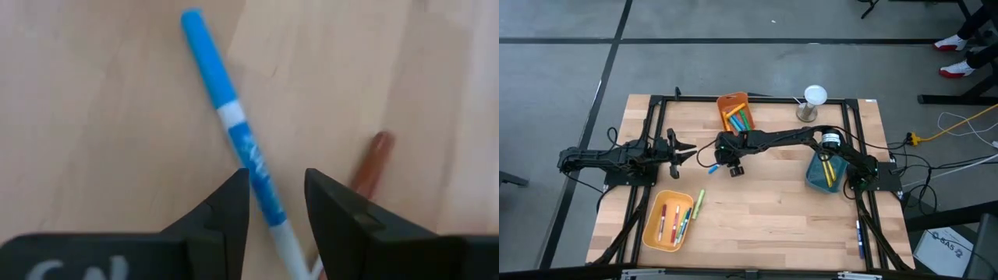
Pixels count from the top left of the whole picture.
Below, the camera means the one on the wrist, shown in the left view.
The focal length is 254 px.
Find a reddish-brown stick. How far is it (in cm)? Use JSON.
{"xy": [373, 163], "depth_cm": 13.3}
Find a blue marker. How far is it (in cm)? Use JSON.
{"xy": [234, 124], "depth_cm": 11.7}
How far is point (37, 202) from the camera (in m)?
0.10
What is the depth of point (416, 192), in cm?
14.6
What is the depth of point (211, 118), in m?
0.12
